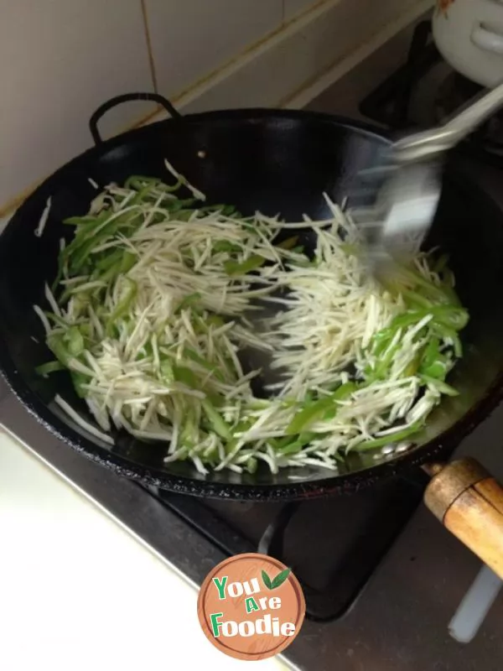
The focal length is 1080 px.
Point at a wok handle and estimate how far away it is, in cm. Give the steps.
Position in the image: (127, 100)
Edges: (89, 120), (168, 100)
Span in the image = sqrt((168 - 89)^2 + (120 - 100)^2) = 81 px
Physical span ≈ 6.5 cm
Distance from the camera = focal length * physical span / span in the image = 1080 * 6.5 / 81 = 86.7 cm
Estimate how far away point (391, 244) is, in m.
0.80
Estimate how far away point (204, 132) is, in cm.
91.3
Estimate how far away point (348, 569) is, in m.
0.78
